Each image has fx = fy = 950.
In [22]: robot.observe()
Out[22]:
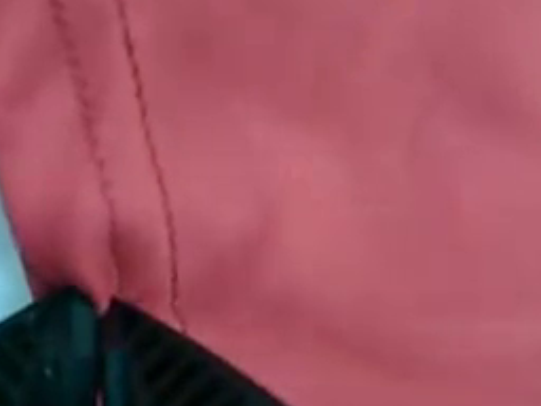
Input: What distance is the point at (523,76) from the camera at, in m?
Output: 0.130 meters.
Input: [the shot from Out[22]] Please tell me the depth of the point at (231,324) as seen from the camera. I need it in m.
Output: 0.136 meters.
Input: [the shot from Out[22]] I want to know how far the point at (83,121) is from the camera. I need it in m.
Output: 0.120 meters.
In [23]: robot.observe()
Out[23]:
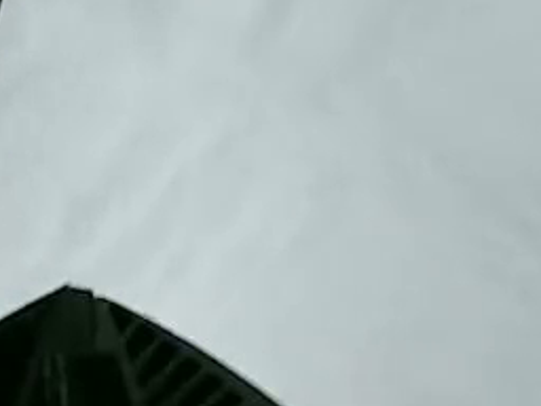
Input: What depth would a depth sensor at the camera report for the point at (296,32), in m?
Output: 0.167 meters.
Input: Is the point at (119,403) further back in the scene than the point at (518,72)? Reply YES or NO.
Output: NO.
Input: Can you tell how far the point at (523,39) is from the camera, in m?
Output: 0.174 meters.
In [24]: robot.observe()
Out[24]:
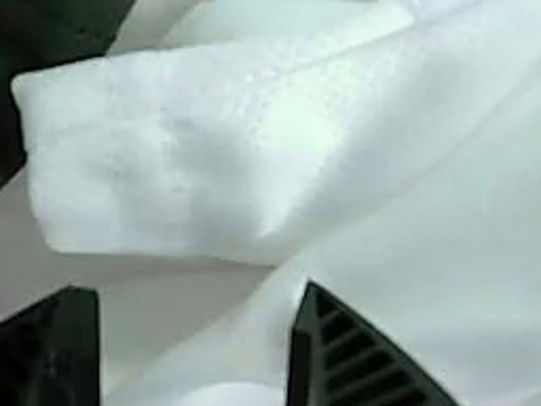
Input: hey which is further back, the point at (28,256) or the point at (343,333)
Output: The point at (28,256).
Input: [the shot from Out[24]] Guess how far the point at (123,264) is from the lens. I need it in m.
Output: 0.165 meters.
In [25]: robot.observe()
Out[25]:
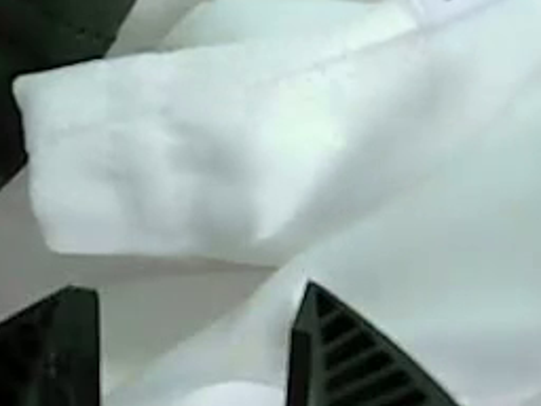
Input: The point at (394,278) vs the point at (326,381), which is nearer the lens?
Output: The point at (326,381).
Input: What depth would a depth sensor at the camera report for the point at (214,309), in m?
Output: 0.174 meters.
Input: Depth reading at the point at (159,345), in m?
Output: 0.177 meters.
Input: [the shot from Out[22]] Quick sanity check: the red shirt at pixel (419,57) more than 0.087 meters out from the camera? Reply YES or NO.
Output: YES.
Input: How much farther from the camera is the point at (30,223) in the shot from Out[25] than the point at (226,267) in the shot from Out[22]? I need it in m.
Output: 0.025 meters.
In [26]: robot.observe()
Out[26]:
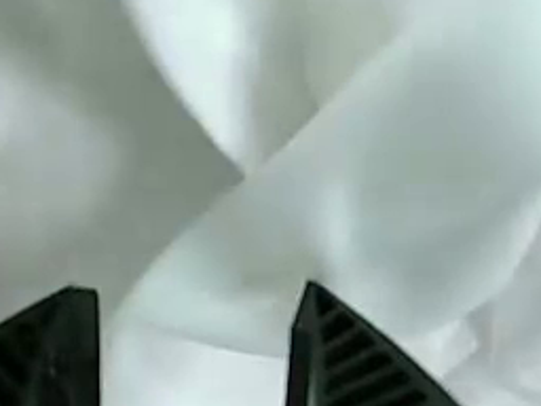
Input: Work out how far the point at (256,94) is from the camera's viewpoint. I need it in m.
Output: 0.148 meters.
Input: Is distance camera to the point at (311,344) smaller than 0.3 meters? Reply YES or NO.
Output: YES.
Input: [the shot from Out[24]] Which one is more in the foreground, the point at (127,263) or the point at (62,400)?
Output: The point at (62,400).
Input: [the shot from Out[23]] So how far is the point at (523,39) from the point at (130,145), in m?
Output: 0.071 meters.
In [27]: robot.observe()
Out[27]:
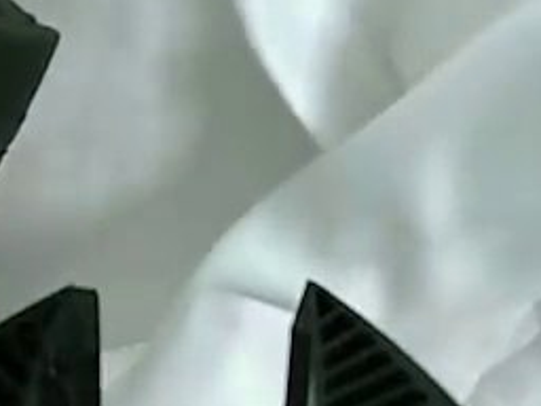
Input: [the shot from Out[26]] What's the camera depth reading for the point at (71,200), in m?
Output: 0.153 meters.
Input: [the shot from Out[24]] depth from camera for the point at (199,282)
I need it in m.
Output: 0.170 meters.
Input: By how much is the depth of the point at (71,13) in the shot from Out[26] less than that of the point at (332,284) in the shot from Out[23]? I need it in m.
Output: 0.059 meters.
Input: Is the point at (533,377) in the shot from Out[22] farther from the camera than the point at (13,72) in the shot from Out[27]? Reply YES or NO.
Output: YES.
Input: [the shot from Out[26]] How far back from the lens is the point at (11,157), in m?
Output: 0.146 meters.
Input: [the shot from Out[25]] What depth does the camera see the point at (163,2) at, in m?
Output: 0.135 meters.
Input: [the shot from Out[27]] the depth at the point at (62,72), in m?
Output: 0.139 meters.
